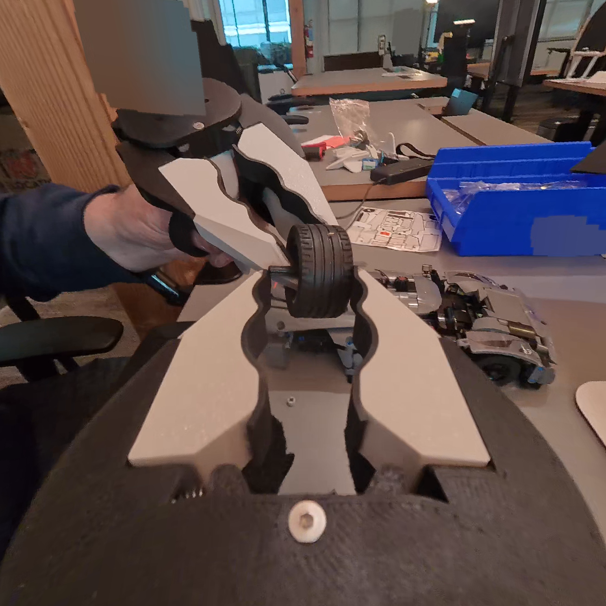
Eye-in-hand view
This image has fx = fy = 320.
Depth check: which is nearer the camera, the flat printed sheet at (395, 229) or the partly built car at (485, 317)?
partly built car
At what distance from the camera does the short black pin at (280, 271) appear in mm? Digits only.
148
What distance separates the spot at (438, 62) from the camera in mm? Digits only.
4621
